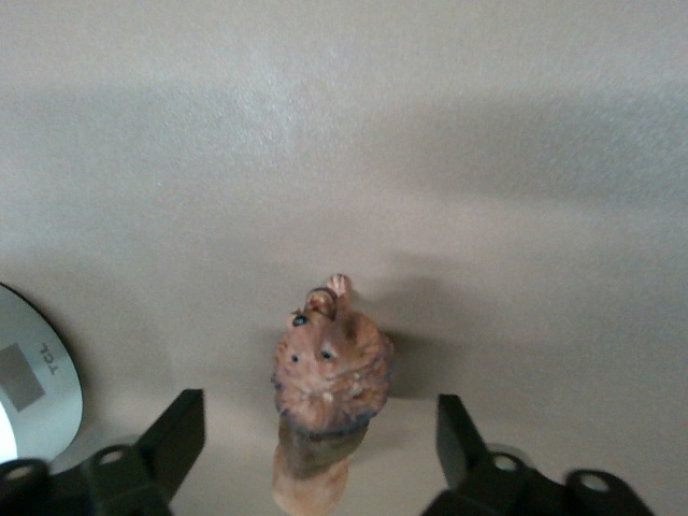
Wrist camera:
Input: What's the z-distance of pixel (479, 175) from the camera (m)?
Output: approximately 0.146m
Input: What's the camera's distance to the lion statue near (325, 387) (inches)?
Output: approximately 4.4in
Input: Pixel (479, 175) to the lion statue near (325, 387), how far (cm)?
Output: approximately 9.0cm
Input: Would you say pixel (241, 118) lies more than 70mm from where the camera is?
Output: yes
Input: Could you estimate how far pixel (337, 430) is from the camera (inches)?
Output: approximately 4.6in
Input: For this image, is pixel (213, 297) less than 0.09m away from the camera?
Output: no
